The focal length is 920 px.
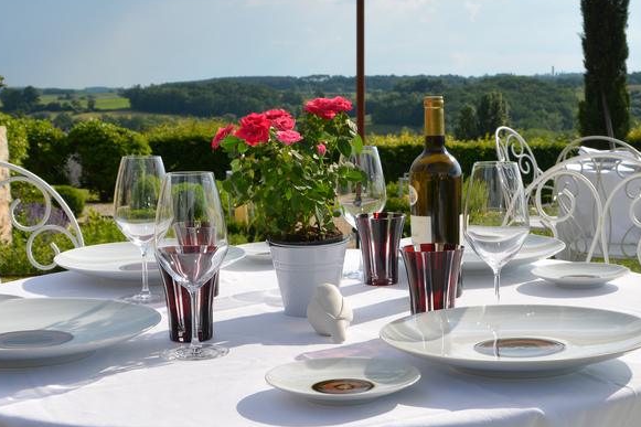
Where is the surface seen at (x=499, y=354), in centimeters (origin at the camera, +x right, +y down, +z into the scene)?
(29, 23, 145)

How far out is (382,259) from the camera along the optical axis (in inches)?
88.0

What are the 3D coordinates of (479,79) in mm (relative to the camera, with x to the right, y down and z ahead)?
(4587, -3854, 26283)

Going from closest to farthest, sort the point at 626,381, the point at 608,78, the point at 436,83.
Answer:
1. the point at 626,381
2. the point at 608,78
3. the point at 436,83

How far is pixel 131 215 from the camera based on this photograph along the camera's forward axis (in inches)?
73.2

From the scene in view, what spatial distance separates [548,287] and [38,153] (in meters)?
14.7

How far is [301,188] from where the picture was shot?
1809 mm

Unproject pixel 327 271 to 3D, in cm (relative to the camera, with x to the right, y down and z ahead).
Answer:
(2, 12, 188)

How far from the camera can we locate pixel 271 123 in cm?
180

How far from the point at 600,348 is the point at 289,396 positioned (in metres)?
0.48

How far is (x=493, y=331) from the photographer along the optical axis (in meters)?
1.60

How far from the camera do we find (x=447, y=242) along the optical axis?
6.82 feet

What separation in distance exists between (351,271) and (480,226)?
65 cm

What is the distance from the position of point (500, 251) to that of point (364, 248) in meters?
0.50

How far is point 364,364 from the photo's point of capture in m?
1.44

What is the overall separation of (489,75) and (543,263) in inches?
980

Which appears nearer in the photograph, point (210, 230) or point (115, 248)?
point (210, 230)

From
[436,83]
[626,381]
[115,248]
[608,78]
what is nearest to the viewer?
[626,381]

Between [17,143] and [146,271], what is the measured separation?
386 inches

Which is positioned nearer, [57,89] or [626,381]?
[626,381]

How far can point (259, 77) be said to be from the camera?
16.5 meters

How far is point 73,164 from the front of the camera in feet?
52.0
